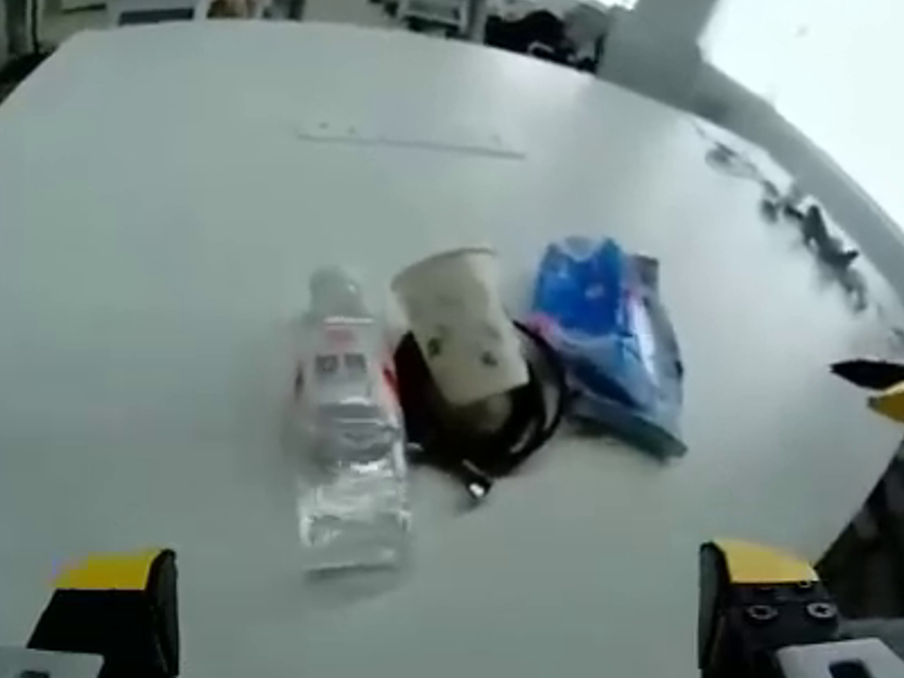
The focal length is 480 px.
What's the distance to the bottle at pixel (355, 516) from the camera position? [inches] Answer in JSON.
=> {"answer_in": 9.5}
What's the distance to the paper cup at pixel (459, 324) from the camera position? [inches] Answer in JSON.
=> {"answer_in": 10.2}
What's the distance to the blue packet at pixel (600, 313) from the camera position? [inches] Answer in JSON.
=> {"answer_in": 13.4}
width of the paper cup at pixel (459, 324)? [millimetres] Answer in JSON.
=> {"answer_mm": 52}
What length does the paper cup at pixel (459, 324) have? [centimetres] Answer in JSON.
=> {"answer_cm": 8.2}
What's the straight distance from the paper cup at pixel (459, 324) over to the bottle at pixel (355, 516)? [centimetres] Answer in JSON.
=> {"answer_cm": 11.7}
